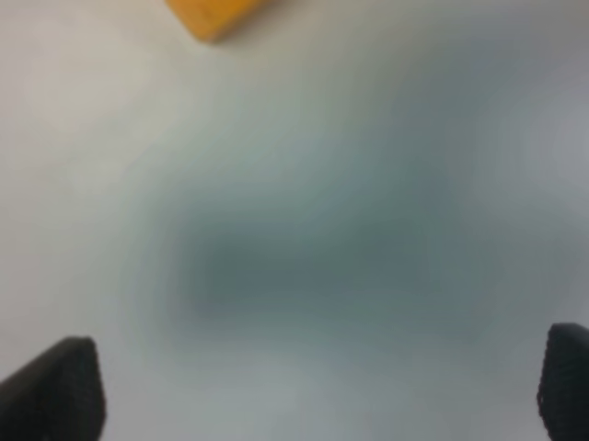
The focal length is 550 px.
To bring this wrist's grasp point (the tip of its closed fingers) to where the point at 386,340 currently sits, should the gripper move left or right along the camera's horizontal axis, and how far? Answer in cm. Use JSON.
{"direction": "right", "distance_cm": 2.8}

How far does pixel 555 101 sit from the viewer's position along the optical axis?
0.180m

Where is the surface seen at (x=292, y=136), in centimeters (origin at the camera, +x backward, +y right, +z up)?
(-17.6, 0.0, 2.8)

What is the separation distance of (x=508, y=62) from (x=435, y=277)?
0.073m

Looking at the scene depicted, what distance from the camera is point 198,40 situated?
0.544 ft

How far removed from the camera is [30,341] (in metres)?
0.185

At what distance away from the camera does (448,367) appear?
0.658ft

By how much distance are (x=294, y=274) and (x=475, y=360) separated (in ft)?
0.242

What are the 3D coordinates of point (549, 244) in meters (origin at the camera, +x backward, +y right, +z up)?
(-0.192, 0.088, -0.007)

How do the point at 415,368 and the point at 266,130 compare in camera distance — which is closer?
the point at 266,130

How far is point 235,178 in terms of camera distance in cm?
17.8

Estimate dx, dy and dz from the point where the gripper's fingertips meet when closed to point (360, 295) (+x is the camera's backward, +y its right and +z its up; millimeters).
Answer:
(-71, 19, 6)

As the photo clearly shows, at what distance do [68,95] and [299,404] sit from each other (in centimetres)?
12.8

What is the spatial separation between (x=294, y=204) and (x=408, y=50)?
0.060 meters

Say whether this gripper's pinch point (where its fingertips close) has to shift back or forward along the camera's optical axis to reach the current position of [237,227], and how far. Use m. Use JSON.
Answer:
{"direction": "forward", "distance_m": 0.062}

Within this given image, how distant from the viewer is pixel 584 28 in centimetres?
17.5

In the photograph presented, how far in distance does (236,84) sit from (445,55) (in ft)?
0.214

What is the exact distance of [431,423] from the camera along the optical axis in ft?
0.675

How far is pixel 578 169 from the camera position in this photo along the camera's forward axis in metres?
0.186

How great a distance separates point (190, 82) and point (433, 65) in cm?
7.5

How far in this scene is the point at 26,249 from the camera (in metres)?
0.177

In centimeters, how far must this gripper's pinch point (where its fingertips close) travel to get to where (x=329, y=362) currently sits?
7.9

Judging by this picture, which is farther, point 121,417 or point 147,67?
point 121,417

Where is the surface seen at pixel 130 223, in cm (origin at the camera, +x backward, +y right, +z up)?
(-17.8, -5.2, 0.0)

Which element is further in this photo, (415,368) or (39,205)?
(415,368)
